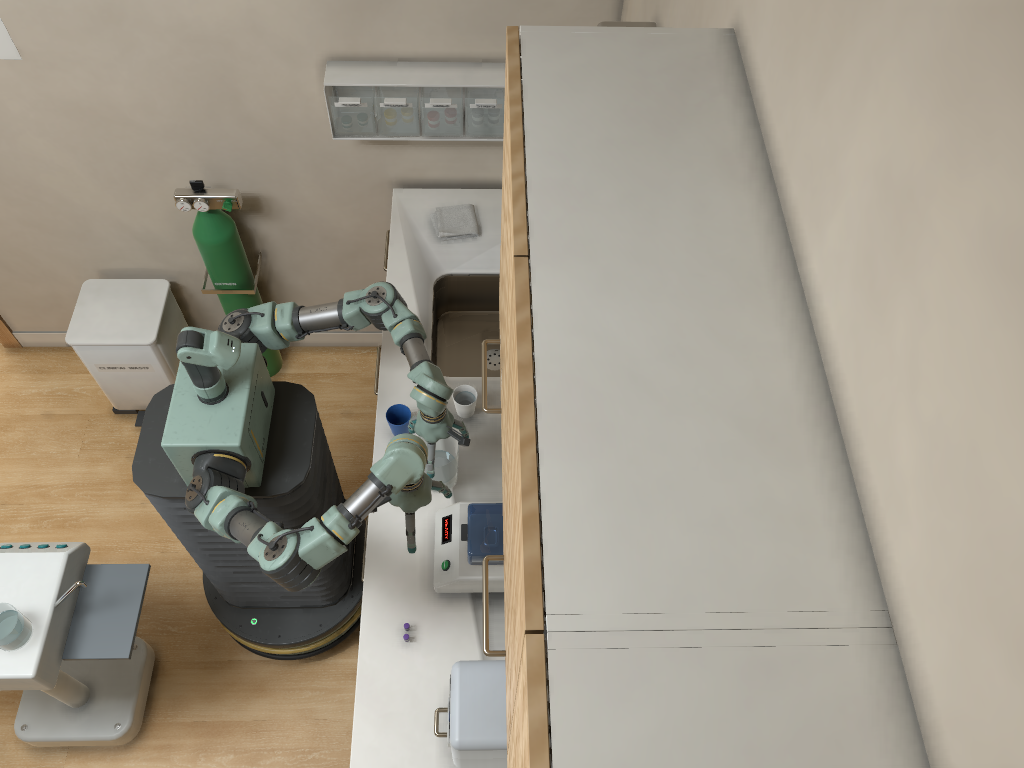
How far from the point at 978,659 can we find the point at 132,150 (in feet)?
8.77

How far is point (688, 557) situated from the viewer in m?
0.82

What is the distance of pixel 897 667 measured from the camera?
765mm

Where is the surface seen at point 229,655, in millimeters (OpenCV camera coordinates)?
(-937, 901, 2827)

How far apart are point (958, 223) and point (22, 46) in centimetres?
248.6

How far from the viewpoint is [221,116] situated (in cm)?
253.3

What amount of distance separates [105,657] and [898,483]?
193.6 centimetres

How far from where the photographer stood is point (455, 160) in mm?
2696

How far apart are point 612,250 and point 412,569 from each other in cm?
125.0

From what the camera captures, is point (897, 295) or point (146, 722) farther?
point (146, 722)

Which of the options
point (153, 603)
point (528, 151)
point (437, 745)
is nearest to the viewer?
point (528, 151)

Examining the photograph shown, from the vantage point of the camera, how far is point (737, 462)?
2.867 ft

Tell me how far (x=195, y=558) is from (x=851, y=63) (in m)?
2.09

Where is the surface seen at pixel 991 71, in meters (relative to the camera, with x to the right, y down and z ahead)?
(0.356, -0.232, 0.633)

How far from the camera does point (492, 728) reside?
1.63 m

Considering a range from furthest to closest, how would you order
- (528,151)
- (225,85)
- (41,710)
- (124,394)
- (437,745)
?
1. (124,394)
2. (41,710)
3. (225,85)
4. (437,745)
5. (528,151)

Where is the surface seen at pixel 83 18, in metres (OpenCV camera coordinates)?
(-1.134, -0.967, 2.255)

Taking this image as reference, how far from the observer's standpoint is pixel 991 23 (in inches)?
24.90

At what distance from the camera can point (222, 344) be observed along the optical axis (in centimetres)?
173.7

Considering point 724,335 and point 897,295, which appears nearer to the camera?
point 897,295

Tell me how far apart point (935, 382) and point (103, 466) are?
312.6 centimetres

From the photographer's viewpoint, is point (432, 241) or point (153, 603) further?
point (153, 603)

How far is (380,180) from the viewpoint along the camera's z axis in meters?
2.76
